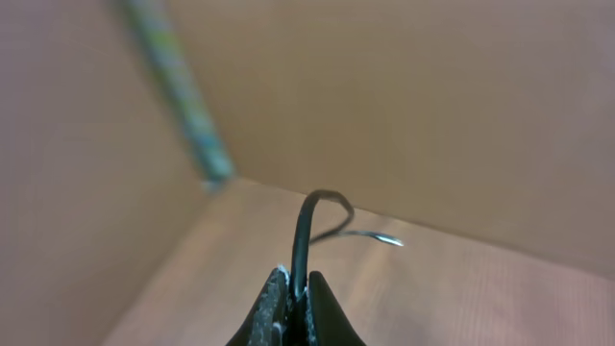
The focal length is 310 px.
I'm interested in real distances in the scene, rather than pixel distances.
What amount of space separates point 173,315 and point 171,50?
480 mm

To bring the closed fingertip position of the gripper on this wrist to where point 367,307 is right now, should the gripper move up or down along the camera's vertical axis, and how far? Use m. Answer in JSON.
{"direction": "down", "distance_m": 0.191}

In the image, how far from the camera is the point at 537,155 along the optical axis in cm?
39.6

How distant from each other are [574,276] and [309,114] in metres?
0.50

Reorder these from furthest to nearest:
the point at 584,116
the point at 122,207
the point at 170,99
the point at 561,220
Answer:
the point at 170,99 > the point at 122,207 > the point at 561,220 > the point at 584,116

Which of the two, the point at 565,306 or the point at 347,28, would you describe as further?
the point at 565,306

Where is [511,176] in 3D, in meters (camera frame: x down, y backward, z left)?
(0.006, -0.434, -0.291)

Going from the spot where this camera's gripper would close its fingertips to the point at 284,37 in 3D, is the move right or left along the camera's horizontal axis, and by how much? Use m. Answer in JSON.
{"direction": "left", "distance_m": 0.028}

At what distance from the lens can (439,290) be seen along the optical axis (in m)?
0.52

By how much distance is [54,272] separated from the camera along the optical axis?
1.494 ft

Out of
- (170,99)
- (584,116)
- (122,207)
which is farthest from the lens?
(170,99)

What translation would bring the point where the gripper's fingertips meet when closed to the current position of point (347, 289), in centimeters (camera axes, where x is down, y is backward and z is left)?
(17.1, -44.8, -7.5)

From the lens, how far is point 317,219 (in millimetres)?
648

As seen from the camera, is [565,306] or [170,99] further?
[170,99]

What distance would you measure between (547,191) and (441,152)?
0.487 feet

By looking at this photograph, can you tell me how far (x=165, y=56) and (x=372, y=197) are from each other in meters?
0.47

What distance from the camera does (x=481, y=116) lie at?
392mm

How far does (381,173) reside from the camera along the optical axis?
0.55 m

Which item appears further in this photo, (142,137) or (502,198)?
(142,137)

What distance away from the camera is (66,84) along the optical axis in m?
0.42

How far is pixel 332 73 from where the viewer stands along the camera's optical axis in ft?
1.46

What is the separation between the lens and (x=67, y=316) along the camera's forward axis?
484 millimetres

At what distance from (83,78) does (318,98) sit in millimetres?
344

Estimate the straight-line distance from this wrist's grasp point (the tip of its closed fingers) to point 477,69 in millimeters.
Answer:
360

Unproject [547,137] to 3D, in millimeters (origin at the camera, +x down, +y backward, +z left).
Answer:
(-41, -374, -294)

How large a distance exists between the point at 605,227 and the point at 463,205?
17.6cm

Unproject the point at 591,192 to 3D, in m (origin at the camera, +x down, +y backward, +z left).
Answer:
(0.027, -0.398, -0.370)
